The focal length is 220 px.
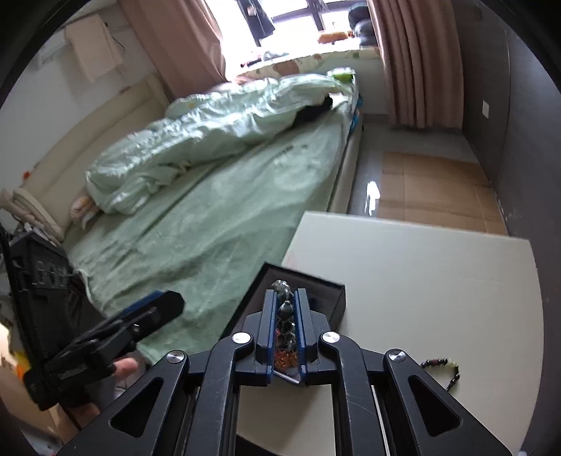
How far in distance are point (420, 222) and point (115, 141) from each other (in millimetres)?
2402

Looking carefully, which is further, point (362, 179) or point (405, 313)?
point (362, 179)

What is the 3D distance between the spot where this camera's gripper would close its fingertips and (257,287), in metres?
0.138

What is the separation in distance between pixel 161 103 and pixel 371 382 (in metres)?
2.644

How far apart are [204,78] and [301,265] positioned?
6.564ft

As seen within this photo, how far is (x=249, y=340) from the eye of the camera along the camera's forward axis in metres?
0.076

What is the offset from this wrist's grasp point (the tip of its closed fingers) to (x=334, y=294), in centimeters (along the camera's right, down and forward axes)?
(5.7, 2.3, 10.5)

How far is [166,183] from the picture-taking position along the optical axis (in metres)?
0.717

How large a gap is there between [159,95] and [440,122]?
8.638ft

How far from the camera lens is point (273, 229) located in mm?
389

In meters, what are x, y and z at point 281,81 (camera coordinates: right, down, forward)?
(-0.007, -0.798, 0.869)

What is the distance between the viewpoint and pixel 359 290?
0.873ft

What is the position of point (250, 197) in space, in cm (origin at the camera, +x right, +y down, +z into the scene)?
(-7.3, -9.7, 47.2)

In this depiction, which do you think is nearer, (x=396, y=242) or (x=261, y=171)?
(x=396, y=242)

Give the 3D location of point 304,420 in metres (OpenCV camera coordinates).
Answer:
(0.024, 0.202, 0.180)

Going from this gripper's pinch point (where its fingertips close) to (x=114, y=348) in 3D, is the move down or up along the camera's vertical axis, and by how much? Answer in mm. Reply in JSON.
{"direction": "down", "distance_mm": 18}

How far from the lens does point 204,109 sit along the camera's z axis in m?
0.984

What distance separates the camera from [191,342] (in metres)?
0.287

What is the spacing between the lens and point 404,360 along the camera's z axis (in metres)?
0.060

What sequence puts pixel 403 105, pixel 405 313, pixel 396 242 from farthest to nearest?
pixel 403 105 > pixel 396 242 > pixel 405 313

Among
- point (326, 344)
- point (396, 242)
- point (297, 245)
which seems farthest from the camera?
point (297, 245)

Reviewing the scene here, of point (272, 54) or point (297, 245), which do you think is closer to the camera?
point (297, 245)

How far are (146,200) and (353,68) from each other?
155.3 cm

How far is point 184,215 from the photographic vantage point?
0.516m

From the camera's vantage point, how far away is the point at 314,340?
76 mm

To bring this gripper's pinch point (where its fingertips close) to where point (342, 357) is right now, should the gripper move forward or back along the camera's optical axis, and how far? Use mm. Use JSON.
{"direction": "back", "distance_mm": 64}

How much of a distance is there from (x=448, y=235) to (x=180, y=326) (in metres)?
0.452
